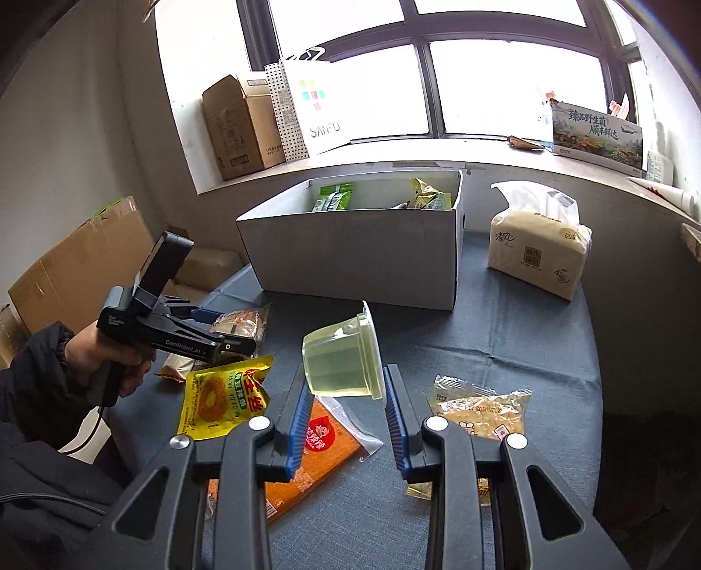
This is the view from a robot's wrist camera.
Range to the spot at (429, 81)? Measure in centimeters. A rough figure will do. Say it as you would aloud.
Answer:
Sixty-nine centimetres.
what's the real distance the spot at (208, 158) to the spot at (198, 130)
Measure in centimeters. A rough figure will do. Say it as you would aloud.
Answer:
Thirteen centimetres.
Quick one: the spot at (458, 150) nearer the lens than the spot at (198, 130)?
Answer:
Yes.
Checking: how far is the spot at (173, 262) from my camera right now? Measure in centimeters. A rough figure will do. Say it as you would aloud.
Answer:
Twenty-one centimetres.
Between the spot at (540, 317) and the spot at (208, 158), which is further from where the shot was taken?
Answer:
The spot at (208, 158).
